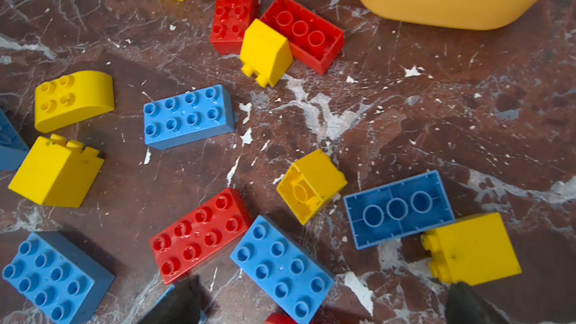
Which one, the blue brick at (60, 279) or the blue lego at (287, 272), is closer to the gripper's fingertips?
The blue lego
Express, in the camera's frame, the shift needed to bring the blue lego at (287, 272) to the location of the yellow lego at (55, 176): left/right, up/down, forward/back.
16.7 cm to the left / 5.5 cm up / 1.9 cm forward
